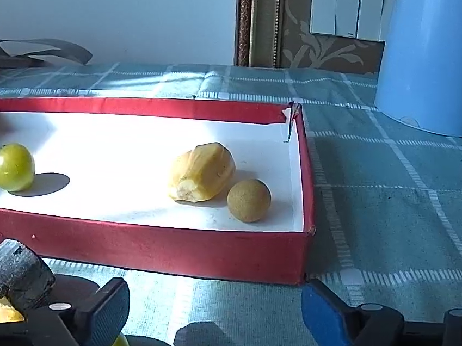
Operator: In the camera view, does sliding the tomato at pixel 11,166 away from the kettle mean moving it right or left?
Robot: left
Operator: Which direction, left or right as seen by the camera, moves the kettle horizontally farther from the small round fruit at pixel 248,199?
Robot: right
Operator: If someone looked at this image through the back of the sheet, on which side of the peeled fruit at pixel 201,172 would they see the tomato at pixel 11,166, right or left?
Robot: right
Operator: Which of the kettle or the tomato at pixel 11,166 could the wrist camera touch with a longer straight move?
Robot: the kettle
Operator: If this picture were rotated 90 degrees clockwise, which of the kettle or the tomato at pixel 11,166 would be further left?
Robot: the tomato
